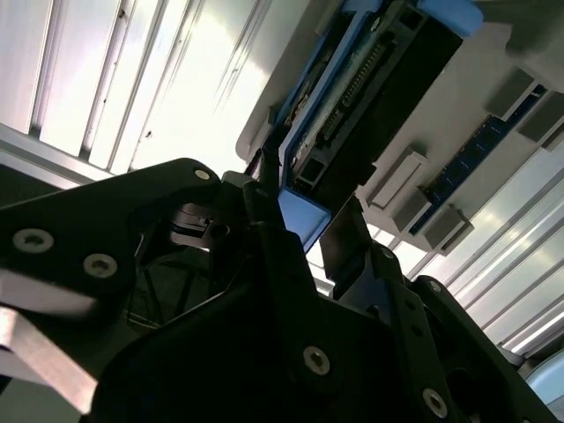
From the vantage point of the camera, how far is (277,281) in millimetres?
77

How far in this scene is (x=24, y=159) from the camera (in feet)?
0.933

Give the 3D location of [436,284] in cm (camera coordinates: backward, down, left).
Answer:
(-11.8, 2.5, -5.3)

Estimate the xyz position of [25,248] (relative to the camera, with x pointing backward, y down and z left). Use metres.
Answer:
(-0.060, 0.007, 0.044)

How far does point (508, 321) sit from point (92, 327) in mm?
439

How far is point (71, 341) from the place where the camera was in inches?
2.31

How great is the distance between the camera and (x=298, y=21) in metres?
0.236

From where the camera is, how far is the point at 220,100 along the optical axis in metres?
0.264

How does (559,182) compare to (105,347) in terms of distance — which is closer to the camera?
(105,347)

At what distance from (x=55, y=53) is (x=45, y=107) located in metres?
0.044

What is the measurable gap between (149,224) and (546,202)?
34.9 centimetres

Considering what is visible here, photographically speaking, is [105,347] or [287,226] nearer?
[105,347]

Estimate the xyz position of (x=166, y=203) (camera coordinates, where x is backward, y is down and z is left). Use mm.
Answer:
(-90, -2, 29)

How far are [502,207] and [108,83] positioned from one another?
34.3cm

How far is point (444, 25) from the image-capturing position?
98mm

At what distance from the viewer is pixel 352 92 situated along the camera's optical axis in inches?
4.40

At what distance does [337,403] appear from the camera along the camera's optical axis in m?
0.064

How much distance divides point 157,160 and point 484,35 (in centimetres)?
25.7

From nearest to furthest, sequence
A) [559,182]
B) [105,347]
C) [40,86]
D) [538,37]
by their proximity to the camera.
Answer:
1. [105,347]
2. [538,37]
3. [40,86]
4. [559,182]

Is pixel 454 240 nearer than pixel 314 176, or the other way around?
pixel 314 176

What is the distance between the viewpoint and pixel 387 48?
0.341 ft

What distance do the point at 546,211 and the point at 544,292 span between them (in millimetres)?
103

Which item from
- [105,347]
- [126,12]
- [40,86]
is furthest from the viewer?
[40,86]
